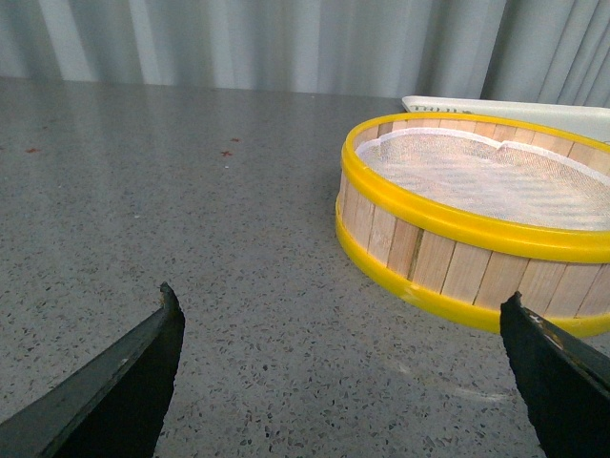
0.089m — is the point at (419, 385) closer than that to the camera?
no
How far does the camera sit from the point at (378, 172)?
about 0.32m
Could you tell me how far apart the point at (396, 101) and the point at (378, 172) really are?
about 0.44m
